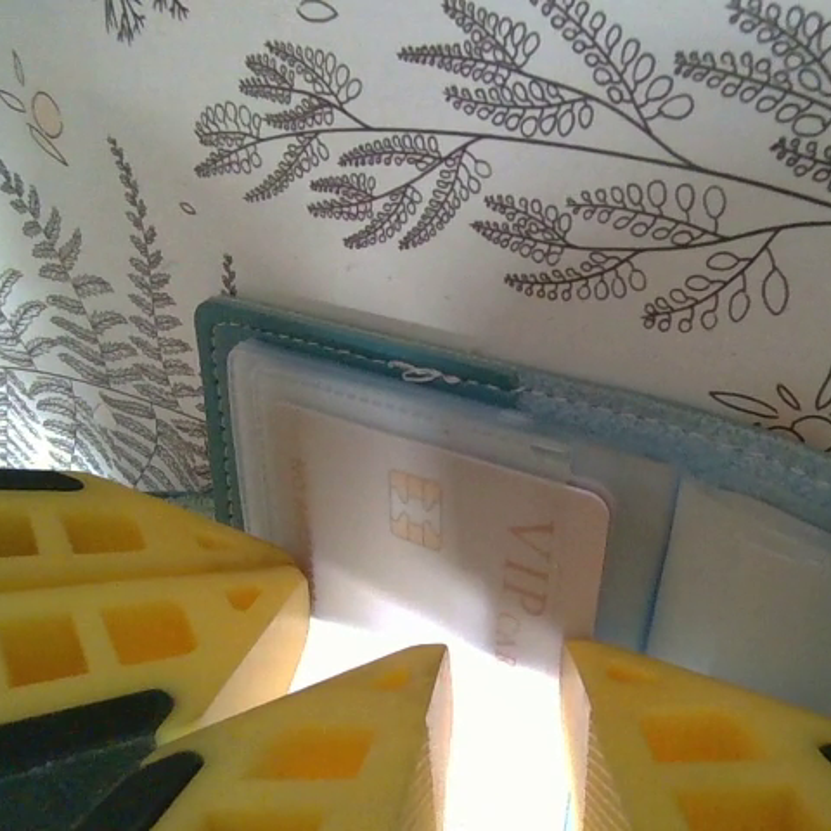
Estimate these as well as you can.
How close are the fingertips to the pale credit card at 459,537, distance-wise? [m]
Answer: 0.020 m
